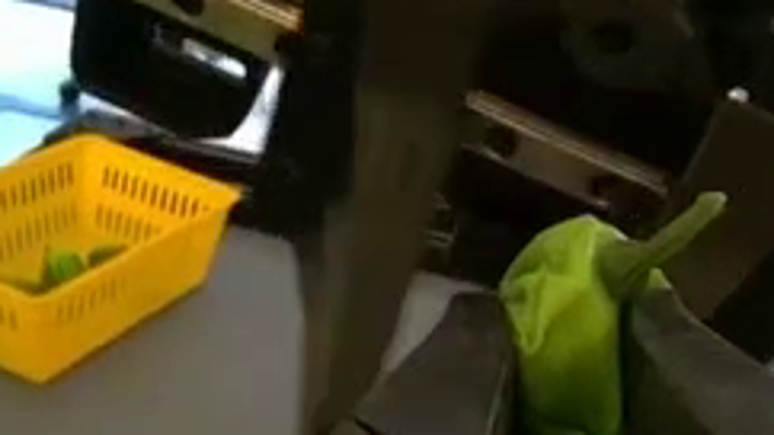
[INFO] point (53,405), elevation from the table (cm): 0.0
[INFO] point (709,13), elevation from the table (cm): 27.9
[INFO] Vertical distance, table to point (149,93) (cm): 24.4
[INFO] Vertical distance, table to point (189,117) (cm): 24.0
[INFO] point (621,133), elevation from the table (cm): 25.8
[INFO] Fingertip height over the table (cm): 26.5
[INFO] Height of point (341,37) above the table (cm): 27.1
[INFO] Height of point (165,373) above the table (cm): 0.0
